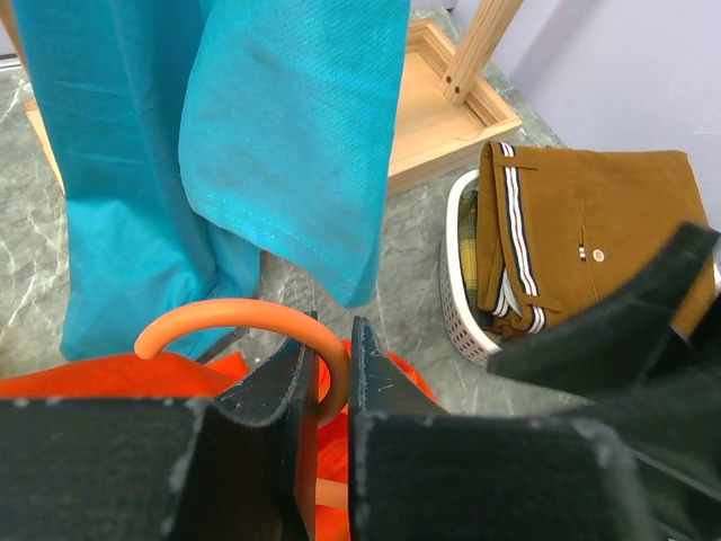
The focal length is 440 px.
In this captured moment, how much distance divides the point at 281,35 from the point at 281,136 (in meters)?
0.039

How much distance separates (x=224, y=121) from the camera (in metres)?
0.185

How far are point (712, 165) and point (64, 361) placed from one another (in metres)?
0.791

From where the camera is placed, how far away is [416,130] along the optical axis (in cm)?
63.5

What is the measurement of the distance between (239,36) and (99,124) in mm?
208

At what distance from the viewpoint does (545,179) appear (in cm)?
48.3

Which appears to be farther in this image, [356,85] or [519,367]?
[519,367]

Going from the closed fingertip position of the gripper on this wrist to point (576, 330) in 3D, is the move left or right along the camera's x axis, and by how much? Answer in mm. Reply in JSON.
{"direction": "right", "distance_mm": 115}

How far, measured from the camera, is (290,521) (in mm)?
80

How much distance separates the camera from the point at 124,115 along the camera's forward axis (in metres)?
0.299

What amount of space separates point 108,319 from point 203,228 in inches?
5.06

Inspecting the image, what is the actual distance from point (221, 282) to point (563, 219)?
1.206 ft

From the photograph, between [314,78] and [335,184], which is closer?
[314,78]

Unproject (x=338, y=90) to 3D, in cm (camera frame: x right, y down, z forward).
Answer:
(-0.7, -6.1, 14.7)

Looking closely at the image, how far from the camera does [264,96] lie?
16.2 cm

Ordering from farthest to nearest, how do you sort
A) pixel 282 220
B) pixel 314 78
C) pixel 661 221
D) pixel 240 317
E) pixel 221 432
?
pixel 661 221
pixel 282 220
pixel 314 78
pixel 240 317
pixel 221 432

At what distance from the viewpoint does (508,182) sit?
0.469 m

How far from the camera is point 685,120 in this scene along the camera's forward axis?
585 millimetres

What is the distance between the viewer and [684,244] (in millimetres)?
204

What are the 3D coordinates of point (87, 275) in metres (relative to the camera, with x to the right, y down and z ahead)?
(-0.240, 0.002, 0.386)

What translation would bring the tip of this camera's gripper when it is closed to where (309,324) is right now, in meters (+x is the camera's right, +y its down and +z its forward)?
(-0.007, -0.005, -0.035)

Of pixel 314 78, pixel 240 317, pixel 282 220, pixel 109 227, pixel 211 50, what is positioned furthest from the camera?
pixel 109 227

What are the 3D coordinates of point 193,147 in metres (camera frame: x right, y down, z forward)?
(-0.079, -0.060, 0.208)

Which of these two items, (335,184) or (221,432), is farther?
(335,184)

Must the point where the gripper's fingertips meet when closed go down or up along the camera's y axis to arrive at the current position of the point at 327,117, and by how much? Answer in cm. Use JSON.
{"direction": "up", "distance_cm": 7.2}

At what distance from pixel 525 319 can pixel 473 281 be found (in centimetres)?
6.7

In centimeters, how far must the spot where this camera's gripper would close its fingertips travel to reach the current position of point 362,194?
5.3
